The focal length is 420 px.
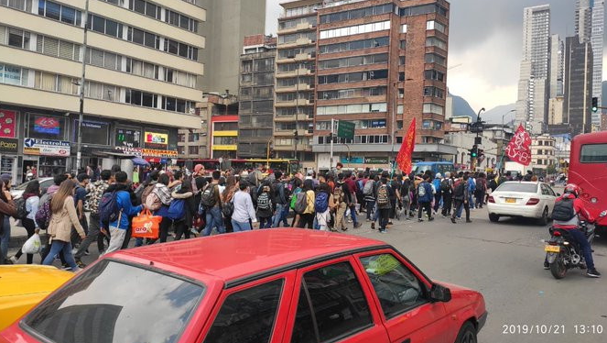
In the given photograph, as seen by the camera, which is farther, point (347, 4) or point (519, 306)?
point (347, 4)

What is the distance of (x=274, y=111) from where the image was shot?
7913 centimetres

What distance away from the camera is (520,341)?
474cm

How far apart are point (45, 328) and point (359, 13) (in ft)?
248

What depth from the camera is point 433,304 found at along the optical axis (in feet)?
11.1

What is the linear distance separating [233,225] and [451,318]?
6.00m

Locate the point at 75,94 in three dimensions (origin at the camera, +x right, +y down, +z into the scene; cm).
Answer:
(-1956, -656, 3644)

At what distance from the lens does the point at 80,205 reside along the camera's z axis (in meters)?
8.30

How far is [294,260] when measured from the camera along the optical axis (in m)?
2.45

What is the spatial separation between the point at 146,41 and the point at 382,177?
36.4 m

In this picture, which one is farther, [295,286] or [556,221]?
[556,221]

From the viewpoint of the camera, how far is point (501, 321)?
5.31 m

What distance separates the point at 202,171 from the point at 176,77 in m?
35.2

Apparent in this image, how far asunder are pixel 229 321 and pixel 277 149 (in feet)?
251

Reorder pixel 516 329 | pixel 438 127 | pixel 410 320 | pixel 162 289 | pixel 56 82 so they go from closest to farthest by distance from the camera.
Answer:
pixel 162 289 → pixel 410 320 → pixel 516 329 → pixel 56 82 → pixel 438 127

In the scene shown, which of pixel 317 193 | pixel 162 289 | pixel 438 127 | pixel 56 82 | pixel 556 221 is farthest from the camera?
pixel 438 127

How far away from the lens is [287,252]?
260 cm

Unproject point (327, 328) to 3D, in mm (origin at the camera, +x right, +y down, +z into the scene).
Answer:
(138, 905, 2436)

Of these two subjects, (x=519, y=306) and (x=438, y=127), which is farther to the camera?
(x=438, y=127)

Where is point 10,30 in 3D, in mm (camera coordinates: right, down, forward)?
(-22584, -10833, 32786)

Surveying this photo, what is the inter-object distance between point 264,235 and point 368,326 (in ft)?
3.52

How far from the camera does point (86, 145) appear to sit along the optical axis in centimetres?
3761

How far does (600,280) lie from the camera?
742 centimetres
